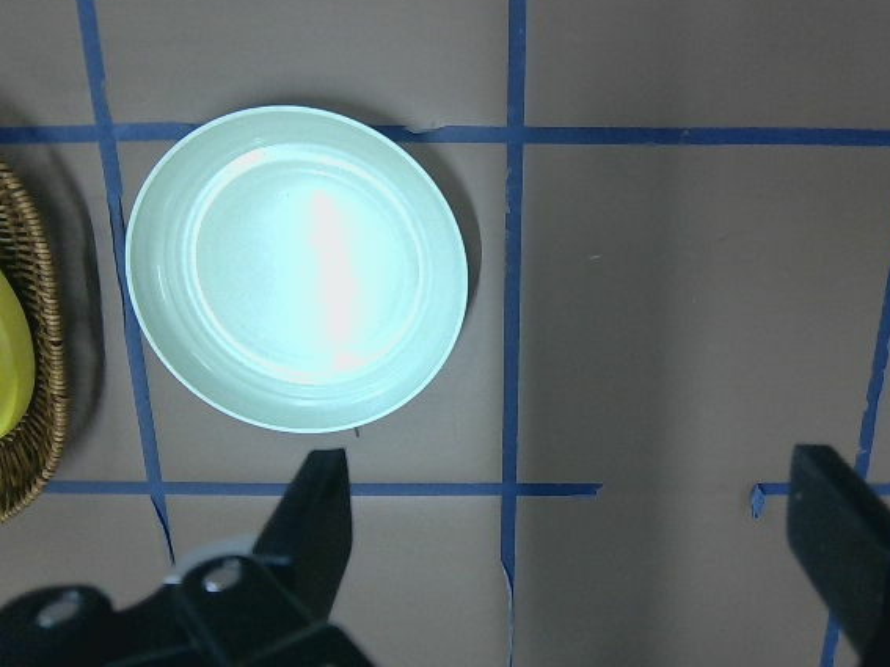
### If we only count the gripper's forward direction, how far is the plate @ x=299, y=266 from the fingertips?
A: 28.8 cm B: 55.6 cm C: 7.7 cm D: 14.9 cm
A

### What's the horizontal offset of the plate @ x=299, y=266 from the tool tip in this view?
A: right by 14.9 cm B: left by 14.9 cm
B

